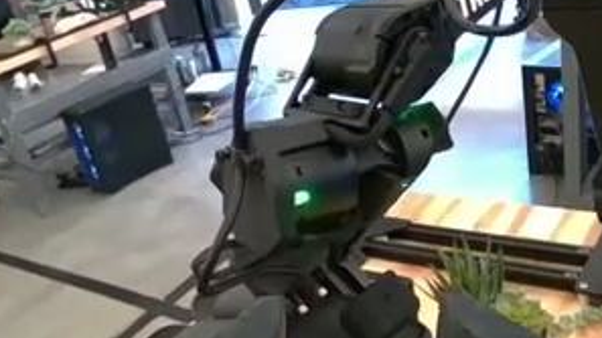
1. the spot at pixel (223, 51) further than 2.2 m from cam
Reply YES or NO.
YES
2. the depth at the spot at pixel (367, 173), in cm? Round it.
~41 cm
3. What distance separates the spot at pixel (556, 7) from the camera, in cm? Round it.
~56 cm
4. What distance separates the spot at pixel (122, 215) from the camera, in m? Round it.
~3.25 m
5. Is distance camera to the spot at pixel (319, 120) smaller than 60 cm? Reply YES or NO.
YES
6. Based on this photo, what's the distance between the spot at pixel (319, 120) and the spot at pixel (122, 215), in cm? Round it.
~300 cm
